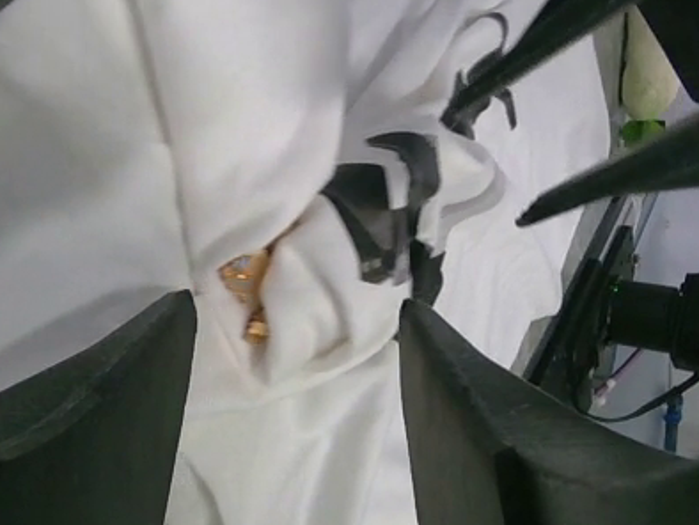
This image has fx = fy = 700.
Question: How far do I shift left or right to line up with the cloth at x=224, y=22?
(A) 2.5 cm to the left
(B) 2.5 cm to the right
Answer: A

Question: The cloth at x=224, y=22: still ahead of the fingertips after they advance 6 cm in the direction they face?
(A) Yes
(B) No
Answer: A

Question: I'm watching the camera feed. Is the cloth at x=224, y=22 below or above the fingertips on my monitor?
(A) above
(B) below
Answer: A

